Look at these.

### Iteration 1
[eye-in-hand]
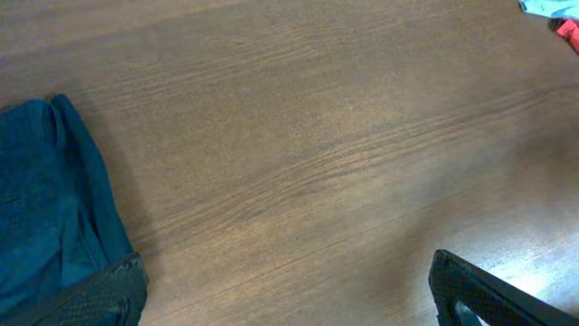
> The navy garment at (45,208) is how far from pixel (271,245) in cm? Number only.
22
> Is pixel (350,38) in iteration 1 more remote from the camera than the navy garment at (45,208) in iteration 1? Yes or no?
yes
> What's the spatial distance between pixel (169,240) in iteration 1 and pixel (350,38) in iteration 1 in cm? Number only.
34

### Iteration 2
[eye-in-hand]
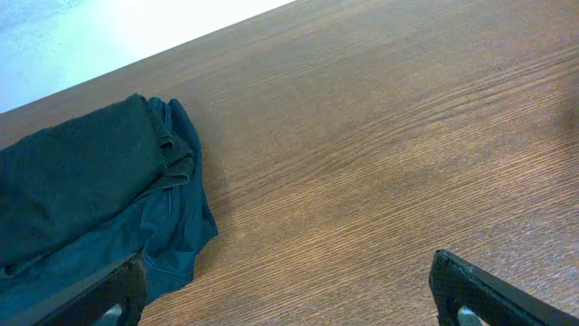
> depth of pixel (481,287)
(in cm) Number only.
7
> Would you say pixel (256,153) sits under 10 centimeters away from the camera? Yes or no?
no
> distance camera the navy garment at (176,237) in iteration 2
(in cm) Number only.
23
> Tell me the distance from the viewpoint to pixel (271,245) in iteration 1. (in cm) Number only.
32
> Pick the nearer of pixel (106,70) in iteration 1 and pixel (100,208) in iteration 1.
pixel (100,208) in iteration 1
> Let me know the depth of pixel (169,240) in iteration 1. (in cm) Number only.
31
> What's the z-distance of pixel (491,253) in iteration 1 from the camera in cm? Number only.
36
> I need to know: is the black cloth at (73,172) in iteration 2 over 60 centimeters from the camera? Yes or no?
no
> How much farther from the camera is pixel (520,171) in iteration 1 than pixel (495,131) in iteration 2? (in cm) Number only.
13
